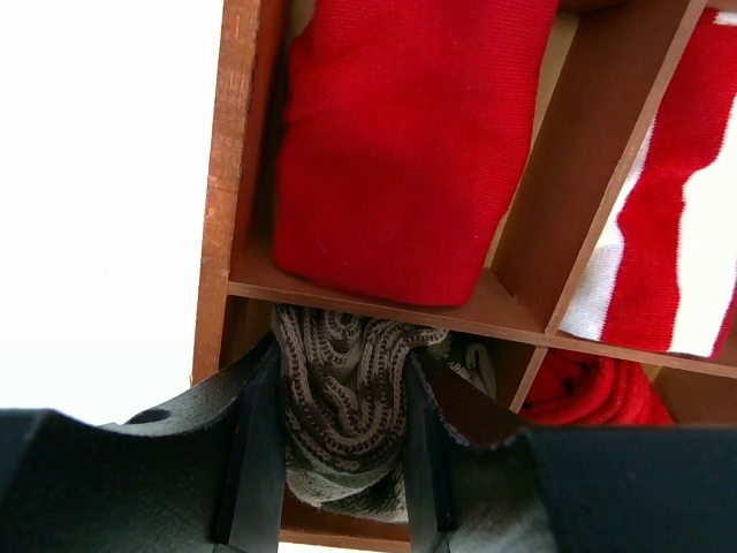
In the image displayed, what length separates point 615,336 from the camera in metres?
0.111

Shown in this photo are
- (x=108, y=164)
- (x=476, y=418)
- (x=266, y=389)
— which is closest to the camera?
(x=476, y=418)

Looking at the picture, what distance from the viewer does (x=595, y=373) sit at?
0.125 m

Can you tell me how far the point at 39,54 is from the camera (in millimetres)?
130

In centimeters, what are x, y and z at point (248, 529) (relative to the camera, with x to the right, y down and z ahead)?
(-2.2, 4.6, 8.2)

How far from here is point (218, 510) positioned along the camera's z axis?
68 mm

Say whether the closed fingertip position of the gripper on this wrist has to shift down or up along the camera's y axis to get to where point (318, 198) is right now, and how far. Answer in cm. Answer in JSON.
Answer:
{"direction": "up", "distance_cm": 3.7}

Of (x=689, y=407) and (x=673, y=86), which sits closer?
(x=673, y=86)

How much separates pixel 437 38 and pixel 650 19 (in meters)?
0.048

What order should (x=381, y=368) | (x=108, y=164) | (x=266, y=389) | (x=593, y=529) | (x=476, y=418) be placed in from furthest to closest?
1. (x=108, y=164)
2. (x=381, y=368)
3. (x=266, y=389)
4. (x=476, y=418)
5. (x=593, y=529)

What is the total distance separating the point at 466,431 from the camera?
0.065m

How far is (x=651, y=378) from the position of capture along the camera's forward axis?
0.573 feet

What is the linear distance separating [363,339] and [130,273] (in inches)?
3.54

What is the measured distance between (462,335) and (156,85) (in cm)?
11.9

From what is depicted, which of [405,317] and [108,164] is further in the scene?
[108,164]

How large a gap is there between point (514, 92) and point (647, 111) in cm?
2.8

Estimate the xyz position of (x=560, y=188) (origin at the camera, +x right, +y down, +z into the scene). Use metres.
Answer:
(0.052, -0.024, 0.120)

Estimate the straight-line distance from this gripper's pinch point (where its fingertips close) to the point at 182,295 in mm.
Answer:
63

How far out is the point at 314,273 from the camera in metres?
0.112

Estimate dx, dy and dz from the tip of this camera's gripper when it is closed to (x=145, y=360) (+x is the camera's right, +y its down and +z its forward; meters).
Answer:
(-0.079, 0.013, 0.022)

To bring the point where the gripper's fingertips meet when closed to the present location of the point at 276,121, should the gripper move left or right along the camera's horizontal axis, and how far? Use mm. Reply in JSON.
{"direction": "left", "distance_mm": 19}

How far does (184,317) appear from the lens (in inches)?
6.49

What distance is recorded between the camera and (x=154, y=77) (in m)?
0.133

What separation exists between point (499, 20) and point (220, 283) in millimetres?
83

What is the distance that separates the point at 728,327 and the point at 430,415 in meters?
0.091

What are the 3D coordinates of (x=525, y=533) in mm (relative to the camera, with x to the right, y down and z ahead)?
(13, 21, 37)

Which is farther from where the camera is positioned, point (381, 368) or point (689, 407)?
point (689, 407)
